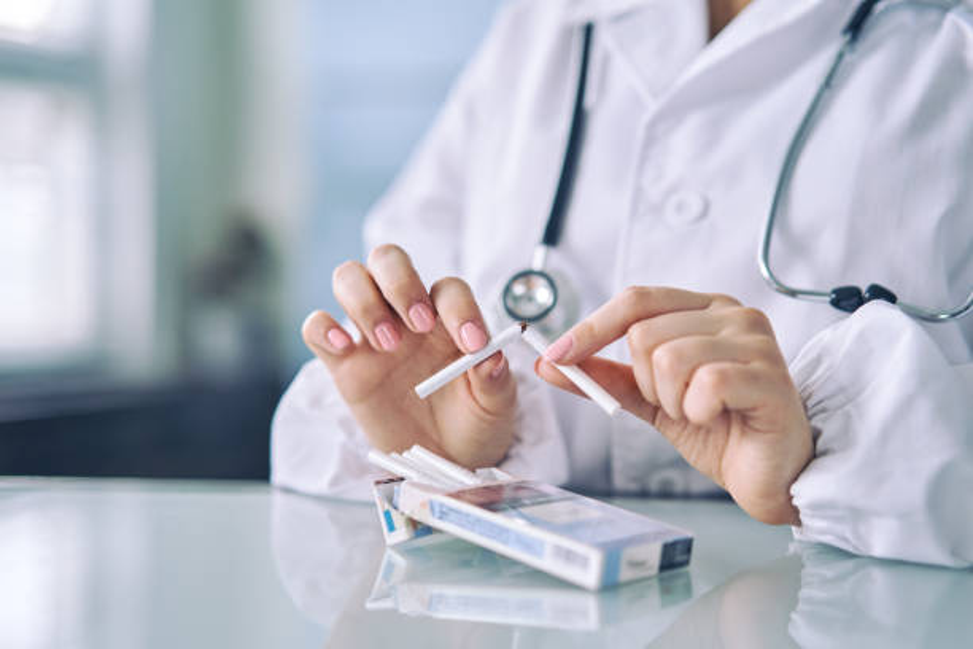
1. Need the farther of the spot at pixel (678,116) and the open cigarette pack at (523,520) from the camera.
the spot at pixel (678,116)
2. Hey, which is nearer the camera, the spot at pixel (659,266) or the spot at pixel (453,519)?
the spot at pixel (453,519)
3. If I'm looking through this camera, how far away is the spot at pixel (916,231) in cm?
44cm
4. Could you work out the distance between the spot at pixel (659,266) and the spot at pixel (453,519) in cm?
18cm
